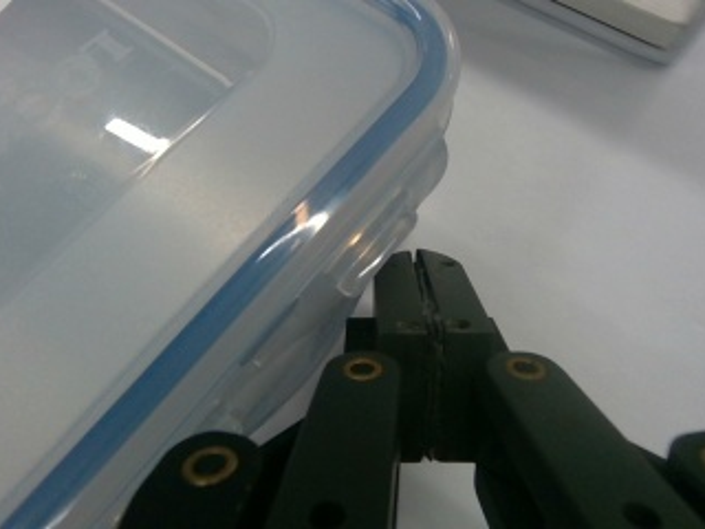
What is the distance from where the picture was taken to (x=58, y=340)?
0.133 meters

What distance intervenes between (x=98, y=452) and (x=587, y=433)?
7.3 cm

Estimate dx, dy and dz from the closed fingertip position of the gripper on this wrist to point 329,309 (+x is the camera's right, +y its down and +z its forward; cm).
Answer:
(-1.9, 0.3, -0.8)

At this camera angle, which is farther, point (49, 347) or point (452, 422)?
point (49, 347)

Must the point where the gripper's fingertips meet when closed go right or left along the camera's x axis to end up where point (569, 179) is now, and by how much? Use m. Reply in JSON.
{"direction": "right", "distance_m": 0.058}

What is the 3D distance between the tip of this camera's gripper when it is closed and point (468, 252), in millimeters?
43

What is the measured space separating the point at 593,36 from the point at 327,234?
0.150m

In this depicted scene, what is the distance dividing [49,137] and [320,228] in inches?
5.31

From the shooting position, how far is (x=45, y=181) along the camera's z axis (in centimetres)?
16.6

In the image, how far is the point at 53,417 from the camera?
0.396 feet

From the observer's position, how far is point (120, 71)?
17.9 centimetres

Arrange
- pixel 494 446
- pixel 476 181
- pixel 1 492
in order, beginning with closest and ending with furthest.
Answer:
1. pixel 494 446
2. pixel 1 492
3. pixel 476 181

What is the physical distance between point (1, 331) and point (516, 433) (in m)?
0.140

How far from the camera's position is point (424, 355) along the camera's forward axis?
3.10 inches

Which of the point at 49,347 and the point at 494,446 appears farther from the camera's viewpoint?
the point at 49,347

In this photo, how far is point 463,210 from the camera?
15.2 cm

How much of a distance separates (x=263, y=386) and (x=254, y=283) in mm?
27

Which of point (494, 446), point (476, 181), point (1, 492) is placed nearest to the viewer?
point (494, 446)

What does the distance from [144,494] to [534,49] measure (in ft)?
0.603

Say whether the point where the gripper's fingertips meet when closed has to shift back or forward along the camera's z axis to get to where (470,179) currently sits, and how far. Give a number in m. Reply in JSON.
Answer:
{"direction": "forward", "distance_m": 0.044}

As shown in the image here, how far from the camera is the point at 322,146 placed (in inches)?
6.45

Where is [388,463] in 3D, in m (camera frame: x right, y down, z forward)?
(0.004, 0.023, 0.055)

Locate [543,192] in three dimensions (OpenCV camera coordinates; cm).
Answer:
(6.2, -2.3, 15.3)

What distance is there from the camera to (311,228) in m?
0.089

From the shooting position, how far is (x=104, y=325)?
0.443ft

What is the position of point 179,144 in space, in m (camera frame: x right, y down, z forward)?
(-0.059, -0.041, 0.167)
